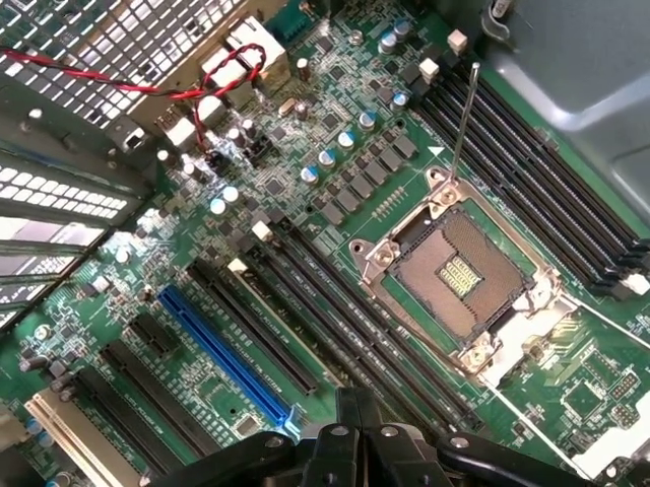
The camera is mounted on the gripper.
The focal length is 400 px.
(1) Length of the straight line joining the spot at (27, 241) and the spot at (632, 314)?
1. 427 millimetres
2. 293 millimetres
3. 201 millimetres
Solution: 2.
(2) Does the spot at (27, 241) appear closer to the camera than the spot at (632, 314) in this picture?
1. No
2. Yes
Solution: 2.
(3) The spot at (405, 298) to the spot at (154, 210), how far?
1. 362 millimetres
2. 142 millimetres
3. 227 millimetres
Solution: 2.
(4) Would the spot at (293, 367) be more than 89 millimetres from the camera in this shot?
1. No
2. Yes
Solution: 2.
